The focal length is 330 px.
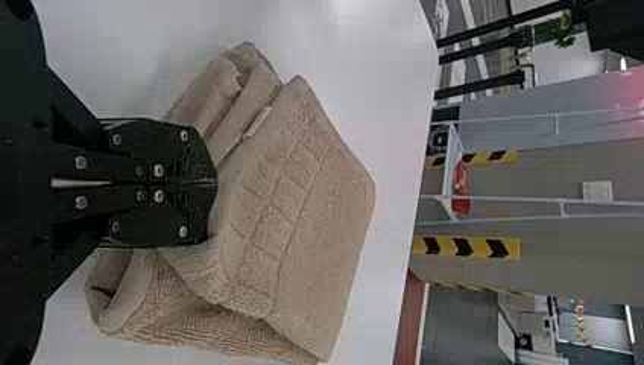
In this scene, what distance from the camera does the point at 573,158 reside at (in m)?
1.895

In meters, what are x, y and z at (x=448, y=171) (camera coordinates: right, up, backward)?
(0.707, 0.058, -1.910)

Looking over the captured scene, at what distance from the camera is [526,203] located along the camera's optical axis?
1896 mm

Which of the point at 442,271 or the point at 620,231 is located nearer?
the point at 620,231

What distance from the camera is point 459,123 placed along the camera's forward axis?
2.307m

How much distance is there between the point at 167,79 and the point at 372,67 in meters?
0.313

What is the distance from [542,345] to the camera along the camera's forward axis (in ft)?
23.111

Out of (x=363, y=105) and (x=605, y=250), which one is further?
(x=605, y=250)

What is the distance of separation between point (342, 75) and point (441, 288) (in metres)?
3.303

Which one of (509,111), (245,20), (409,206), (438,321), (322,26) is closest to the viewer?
(245,20)

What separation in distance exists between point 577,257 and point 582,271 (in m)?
0.192

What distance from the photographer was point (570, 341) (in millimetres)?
10044

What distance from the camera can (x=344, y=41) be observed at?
1.334 feet

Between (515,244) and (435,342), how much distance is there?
162.5 cm

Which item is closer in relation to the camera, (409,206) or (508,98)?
(409,206)

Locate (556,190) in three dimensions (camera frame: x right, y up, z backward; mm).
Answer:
(1296, -55, -1845)

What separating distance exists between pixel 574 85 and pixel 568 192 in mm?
716

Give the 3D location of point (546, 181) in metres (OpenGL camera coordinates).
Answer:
(1.275, -0.003, -1.905)

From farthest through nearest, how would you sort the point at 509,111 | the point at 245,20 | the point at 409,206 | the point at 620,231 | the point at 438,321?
the point at 438,321 > the point at 509,111 > the point at 620,231 > the point at 409,206 > the point at 245,20

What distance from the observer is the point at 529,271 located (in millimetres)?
1952

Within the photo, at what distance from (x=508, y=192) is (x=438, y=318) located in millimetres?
1656

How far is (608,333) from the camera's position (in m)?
9.694

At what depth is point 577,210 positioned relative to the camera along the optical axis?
173.0 cm
